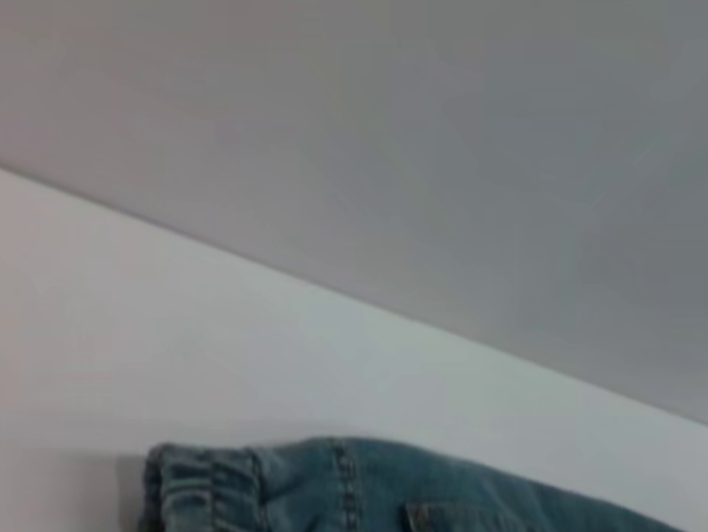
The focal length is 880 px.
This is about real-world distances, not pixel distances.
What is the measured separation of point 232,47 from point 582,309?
287 millimetres

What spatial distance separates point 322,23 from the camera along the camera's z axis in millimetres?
337

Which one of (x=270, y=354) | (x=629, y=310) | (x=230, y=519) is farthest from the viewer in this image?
(x=629, y=310)

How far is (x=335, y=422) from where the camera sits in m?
0.393

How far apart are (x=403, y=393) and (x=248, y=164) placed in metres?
0.138

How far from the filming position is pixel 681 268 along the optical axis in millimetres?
529

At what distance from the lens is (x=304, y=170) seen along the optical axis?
39.7 cm

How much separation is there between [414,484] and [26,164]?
0.208 metres

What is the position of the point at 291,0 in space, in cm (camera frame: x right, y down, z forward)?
(-2.3, -9.6, 32.8)

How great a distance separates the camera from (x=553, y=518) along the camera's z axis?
439 mm

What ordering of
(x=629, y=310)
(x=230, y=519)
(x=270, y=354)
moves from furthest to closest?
(x=629, y=310) > (x=270, y=354) > (x=230, y=519)

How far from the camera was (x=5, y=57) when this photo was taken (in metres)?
0.329

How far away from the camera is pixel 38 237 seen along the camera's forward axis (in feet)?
1.133

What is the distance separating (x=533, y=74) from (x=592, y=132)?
0.054m

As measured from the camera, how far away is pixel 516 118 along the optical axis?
1.297ft

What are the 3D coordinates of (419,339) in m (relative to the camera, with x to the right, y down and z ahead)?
(0.036, 0.040, 0.479)

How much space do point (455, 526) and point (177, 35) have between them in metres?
0.230

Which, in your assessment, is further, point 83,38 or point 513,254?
point 513,254

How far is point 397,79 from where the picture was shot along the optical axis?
0.365 meters

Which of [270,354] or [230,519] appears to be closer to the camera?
[230,519]

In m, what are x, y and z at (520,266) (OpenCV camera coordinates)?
(0.091, 0.000, 0.482)

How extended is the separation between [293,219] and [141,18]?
127 millimetres

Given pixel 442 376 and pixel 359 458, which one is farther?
pixel 442 376
